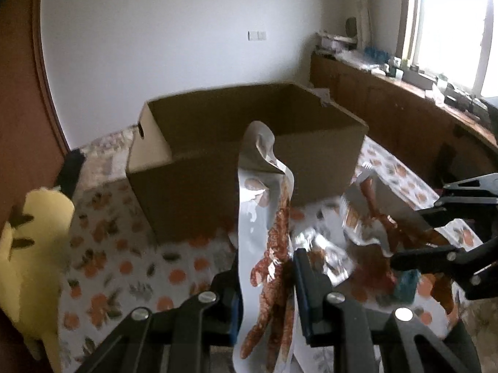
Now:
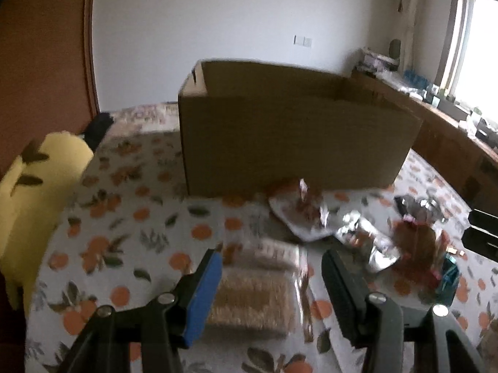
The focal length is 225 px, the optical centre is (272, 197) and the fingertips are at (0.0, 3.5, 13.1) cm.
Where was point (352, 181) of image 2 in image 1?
[307, 194]
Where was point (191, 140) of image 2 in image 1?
[149, 200]
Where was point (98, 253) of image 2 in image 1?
[101, 309]
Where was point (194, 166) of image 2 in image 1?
[157, 222]
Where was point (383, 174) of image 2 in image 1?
[336, 182]
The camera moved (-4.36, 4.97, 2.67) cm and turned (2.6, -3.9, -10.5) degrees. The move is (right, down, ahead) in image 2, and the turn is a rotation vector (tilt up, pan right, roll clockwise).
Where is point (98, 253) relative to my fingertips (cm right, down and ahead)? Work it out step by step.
In image 1: (101, 309)
Lens distortion: too large to triangulate
Depth by eye ≈ 17.2 cm
Right of the camera ≈ -17.7 cm
Down from the camera ≈ 5.7 cm
From the fingertips = (right, down, depth) - fingertips = (-17.7, 5.7, 17.2) - (0.0, 3.5, 13.1) = (-17.7, 2.2, 4.1) cm
Is that point where the fingertips would close? no
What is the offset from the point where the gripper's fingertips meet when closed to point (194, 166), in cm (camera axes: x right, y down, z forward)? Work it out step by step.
In image 1: (157, 222)
Lens distortion: noticeable, but triangulation still works here
Corrected for the turn = (157, 222) rotated by (-2.6, 3.9, 10.5) degrees = (172, 212)
Shift in y = 212 - 166 = 46 px
Pixels from centre = 212 - 197 = 15 px
Depth = (focal length · move down - pixels from centre · move ahead) / shift = (225 · 4.97 - 15 · 2.67) / 46 = (1118.25 - 40.05) / 46 = 1078.2 / 46 = 23.4 cm
Right of the camera ≈ -8.6 cm
Down from the camera ≈ -3.4 cm
From the fingertips = (right, down, depth) - fingertips = (-8.6, -3.4, 23.4) - (0.0, 3.5, 13.1) = (-8.6, -6.9, 10.3) cm
Is that point where the fingertips would close? no
